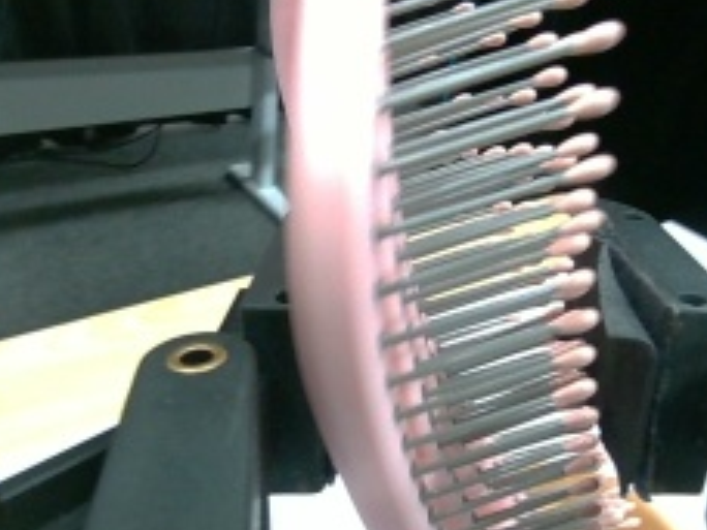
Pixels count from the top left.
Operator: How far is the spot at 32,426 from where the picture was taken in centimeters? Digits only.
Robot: 29.7
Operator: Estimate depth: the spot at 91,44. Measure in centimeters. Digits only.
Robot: 171.2
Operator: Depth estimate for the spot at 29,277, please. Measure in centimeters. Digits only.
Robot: 146.8
